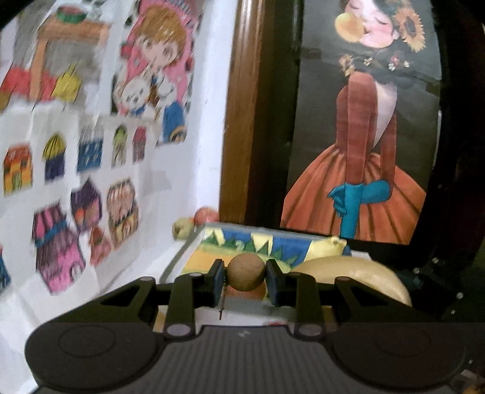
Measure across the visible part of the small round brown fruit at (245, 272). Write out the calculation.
Actual size ≈ 2.5 cm
Endpoints: (245, 252), (245, 291)
Apparent size = 291 - 252 = 39 px
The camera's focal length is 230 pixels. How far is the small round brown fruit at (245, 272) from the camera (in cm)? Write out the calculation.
Depth = focal length * actual size / apparent size = 230 * 2.5 / 39 = 14.7 cm
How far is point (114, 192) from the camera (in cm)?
31.0
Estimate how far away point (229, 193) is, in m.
0.631
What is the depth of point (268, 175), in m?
0.818
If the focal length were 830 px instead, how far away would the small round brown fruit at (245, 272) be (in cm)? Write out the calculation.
Depth = focal length * actual size / apparent size = 830 * 2.5 / 39 = 53.2 cm
